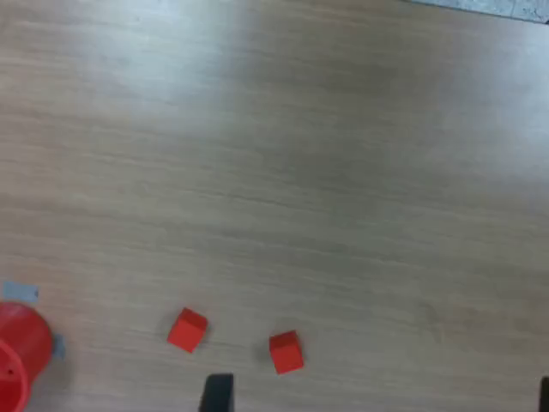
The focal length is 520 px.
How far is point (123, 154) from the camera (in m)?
0.458
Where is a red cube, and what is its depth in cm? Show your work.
Location: (190, 328)
Opposite edges: (180, 346), (196, 313)
Apparent size = sqrt((196 - 180)^2 + (346 - 313)^2) = 37 px
True size: about 3.2 cm
Distance from the camera = focal length * true size / apparent size = 520 * 3.2 / 37 = 45.0 cm
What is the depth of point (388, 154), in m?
0.461
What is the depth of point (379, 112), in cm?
45.3
